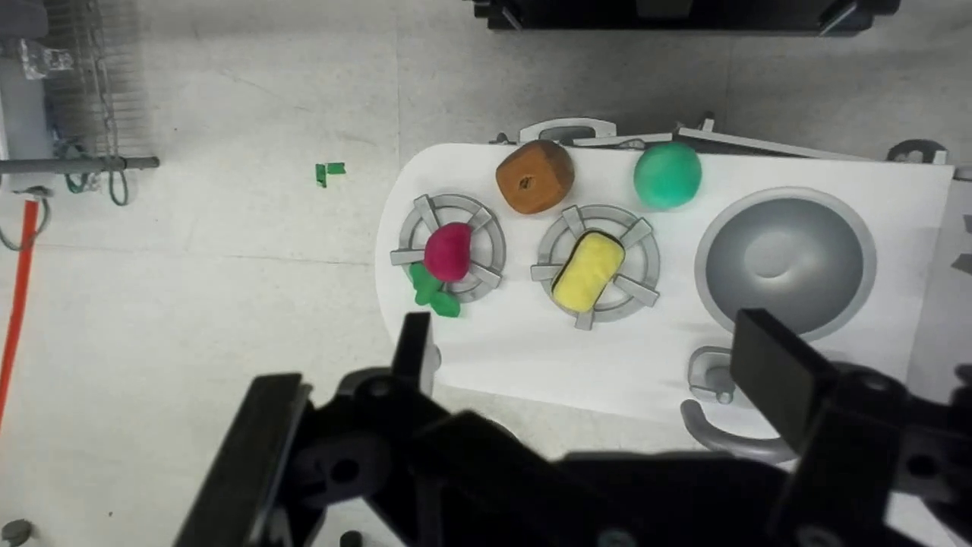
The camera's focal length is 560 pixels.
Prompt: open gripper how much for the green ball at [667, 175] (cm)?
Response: Approximately 6.5 centimeters

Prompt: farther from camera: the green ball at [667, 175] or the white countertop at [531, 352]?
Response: The white countertop

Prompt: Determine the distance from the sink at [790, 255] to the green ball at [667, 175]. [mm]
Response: Approximately 157 millimeters

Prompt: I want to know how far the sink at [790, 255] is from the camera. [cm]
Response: Approximately 57.5 centimeters

